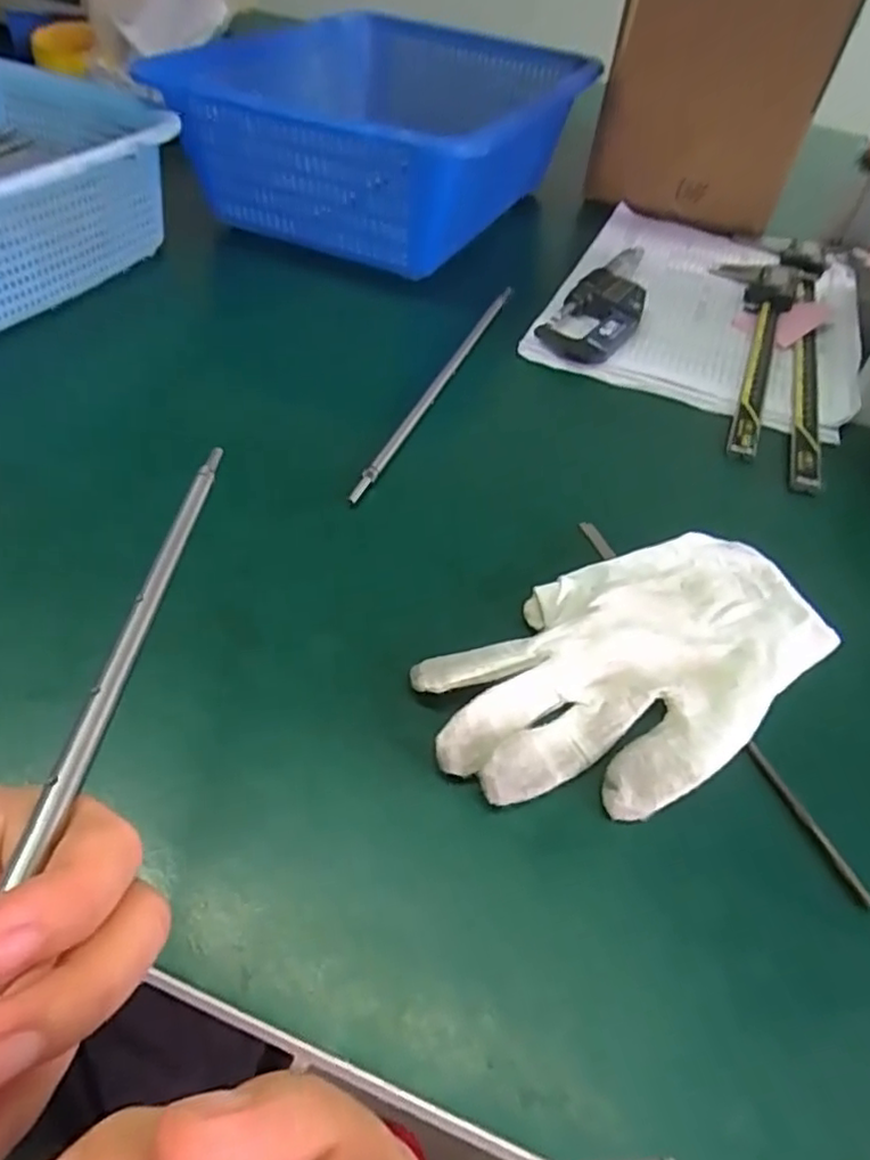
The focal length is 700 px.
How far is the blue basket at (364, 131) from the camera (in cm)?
61.5
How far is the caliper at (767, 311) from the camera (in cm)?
51.4
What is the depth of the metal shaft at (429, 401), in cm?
45.2
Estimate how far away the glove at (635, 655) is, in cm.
28.9
